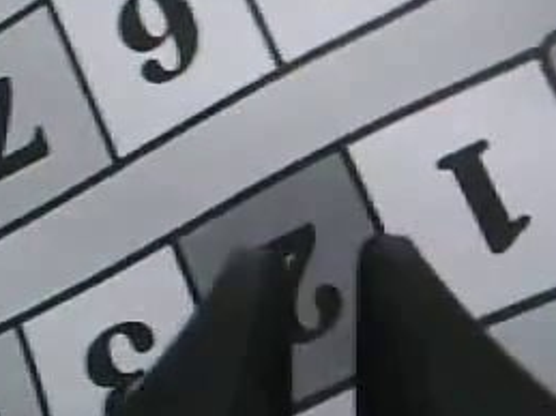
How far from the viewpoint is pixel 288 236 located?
0.778ft

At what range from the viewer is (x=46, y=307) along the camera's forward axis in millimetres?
257

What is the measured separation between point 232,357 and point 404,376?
0.014m

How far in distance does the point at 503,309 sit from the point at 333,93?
2.29 inches

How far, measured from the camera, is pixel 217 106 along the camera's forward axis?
0.793 feet

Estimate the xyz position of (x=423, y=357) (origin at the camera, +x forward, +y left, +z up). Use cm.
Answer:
(9.1, -1.2, -1.2)

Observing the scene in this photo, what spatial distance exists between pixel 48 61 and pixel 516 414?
196mm

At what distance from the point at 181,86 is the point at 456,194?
0.068 metres

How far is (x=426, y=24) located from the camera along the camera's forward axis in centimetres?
22.6

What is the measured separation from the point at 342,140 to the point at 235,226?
1.24 inches

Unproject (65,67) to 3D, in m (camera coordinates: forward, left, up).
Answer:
(0.254, 0.051, 0.034)

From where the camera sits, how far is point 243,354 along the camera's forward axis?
0.302ft

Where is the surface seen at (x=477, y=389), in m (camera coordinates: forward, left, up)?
(0.085, -0.015, -0.014)

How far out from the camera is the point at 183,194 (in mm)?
245

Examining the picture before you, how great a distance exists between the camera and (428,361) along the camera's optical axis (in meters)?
0.090

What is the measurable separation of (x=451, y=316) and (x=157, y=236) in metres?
0.156

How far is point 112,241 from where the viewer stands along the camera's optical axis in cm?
25.1

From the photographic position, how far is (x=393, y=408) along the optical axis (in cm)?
8.2
